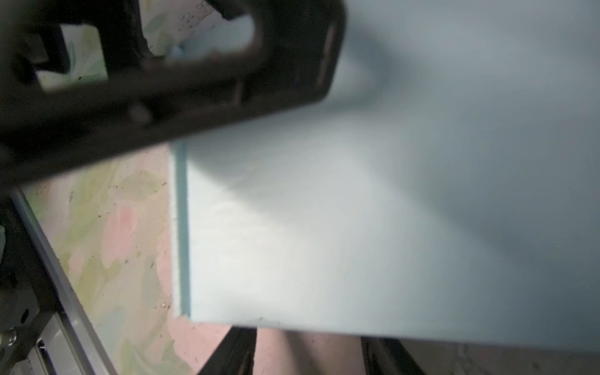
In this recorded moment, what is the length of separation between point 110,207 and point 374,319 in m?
0.201

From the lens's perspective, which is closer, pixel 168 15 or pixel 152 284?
pixel 152 284

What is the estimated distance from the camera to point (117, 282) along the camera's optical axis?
5.89 inches

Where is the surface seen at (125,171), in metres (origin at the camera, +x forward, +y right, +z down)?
(0.166, -0.140, -0.018)

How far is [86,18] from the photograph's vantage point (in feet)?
0.283

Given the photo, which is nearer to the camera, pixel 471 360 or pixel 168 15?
pixel 471 360

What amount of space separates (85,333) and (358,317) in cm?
20.5

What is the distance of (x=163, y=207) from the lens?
147 millimetres

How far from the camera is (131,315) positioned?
0.463 ft

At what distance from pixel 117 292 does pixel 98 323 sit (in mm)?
25

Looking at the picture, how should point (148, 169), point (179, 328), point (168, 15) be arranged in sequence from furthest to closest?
point (168, 15) → point (148, 169) → point (179, 328)

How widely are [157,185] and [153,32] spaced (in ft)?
0.431

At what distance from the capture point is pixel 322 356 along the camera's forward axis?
100mm

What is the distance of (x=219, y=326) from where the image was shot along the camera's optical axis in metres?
0.119

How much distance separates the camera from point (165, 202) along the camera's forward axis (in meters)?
0.148

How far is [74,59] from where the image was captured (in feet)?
0.707

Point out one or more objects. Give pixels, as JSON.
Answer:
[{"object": "box", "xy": [357, 227]}]

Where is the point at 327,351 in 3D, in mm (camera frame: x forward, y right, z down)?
(99, 10, 68)
